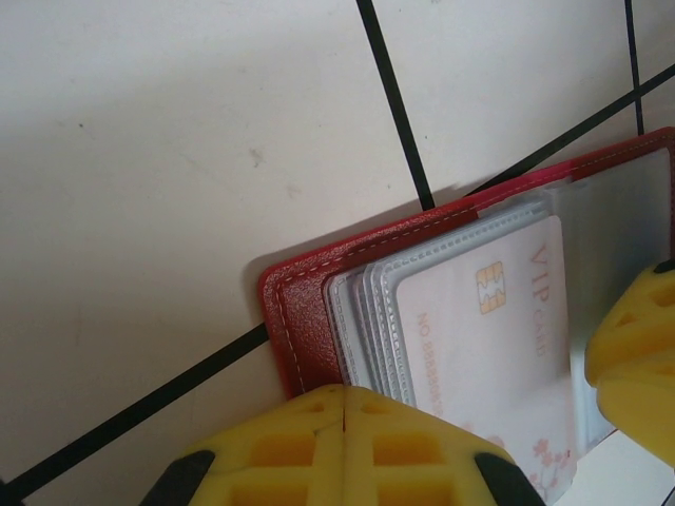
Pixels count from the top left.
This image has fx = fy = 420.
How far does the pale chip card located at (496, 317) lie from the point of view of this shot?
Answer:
4.0in
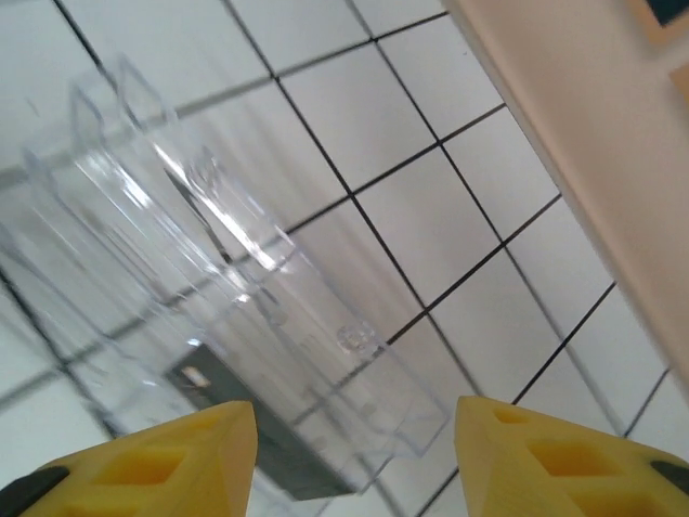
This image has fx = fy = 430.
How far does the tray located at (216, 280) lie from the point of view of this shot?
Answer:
10.0in
